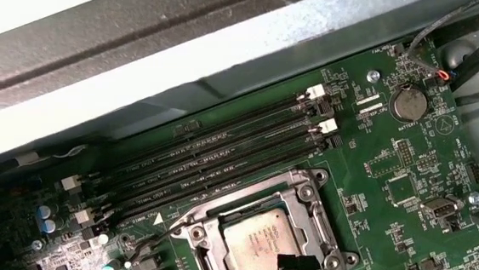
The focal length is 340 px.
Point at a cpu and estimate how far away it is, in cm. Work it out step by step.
Pixel: (260, 246)
Opposite edges: (225, 264), (294, 238)
Size in the image = √((294 - 225)² + (264 - 238)²) = 74 px
Physical size ≈ 4.4 cm
Distance from the camera = focal length · physical size / size in the image = 340 · 4.4 / 74 = 20.2 cm
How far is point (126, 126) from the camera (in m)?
0.197
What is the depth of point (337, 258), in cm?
20.3
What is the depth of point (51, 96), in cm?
5.7
